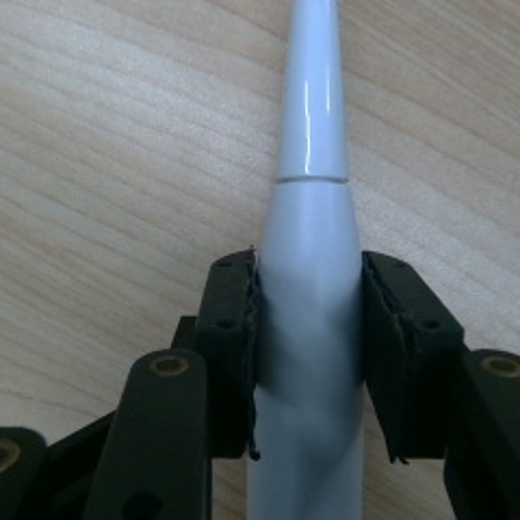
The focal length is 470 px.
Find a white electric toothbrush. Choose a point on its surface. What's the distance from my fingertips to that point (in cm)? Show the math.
Where the fingertips would meet: pixel (302, 295), depth ≈ 11.2 cm
White electric toothbrush: pixel (306, 269), depth ≈ 8.7 cm
Forward = object depth - fingertip depth = 8.7 - 11.2 = -2.5 cm
Right of the fingertips ≈ -0.1 cm
Down from the fingertips ≈ -0.7 cm
Total distance = √(forward² + right² + down²) = √((-2.5)² + (-0.1)² + (-0.7)²) = 2.6 cm
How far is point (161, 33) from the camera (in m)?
0.119
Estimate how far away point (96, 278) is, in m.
0.119
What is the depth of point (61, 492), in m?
0.062
